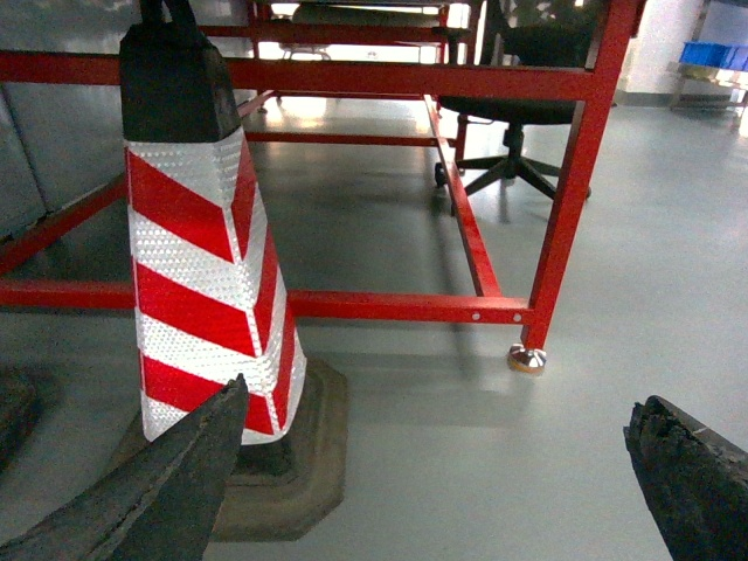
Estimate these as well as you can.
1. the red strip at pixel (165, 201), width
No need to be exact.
about 51 millimetres
